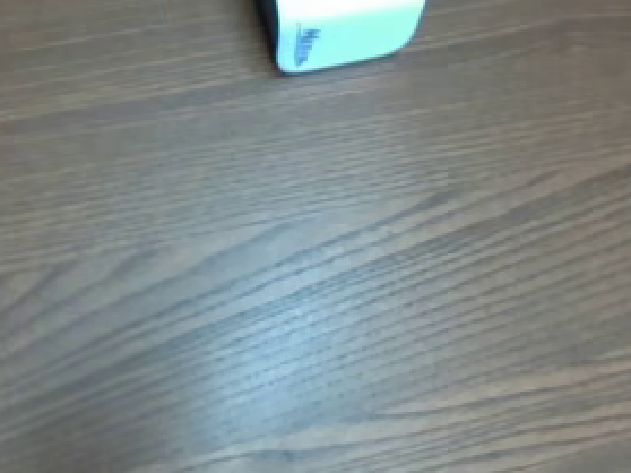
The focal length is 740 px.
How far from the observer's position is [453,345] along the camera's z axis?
0.43 metres

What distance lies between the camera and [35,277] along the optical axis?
16.02 inches

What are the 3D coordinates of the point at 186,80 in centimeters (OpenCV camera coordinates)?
(-7.8, -9.4, 45.3)

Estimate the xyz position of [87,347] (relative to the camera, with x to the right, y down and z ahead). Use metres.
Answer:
(-0.126, 0.062, 0.401)

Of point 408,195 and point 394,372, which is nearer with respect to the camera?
point 394,372

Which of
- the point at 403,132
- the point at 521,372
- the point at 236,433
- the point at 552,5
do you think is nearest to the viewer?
the point at 236,433

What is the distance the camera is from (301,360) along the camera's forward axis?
1.371 ft

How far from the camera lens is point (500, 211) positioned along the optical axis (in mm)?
463

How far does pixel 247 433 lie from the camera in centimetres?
40.2

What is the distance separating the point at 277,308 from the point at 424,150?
138 millimetres

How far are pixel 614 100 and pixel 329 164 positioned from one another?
0.659ft

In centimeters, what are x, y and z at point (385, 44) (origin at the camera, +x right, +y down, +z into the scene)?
(4.3, -11.7, 46.1)

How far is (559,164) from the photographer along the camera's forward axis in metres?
0.48

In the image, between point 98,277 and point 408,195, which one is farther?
point 408,195

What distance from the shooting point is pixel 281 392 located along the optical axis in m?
0.41

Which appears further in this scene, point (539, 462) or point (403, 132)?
point (403, 132)

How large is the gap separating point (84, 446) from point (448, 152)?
0.912 ft

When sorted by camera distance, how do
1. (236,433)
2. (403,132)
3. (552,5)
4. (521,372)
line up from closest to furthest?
(236,433)
(521,372)
(403,132)
(552,5)

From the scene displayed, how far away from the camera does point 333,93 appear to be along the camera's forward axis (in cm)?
46.6

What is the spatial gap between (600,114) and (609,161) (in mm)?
33

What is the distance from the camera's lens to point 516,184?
470mm

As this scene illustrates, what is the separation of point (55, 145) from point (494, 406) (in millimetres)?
299
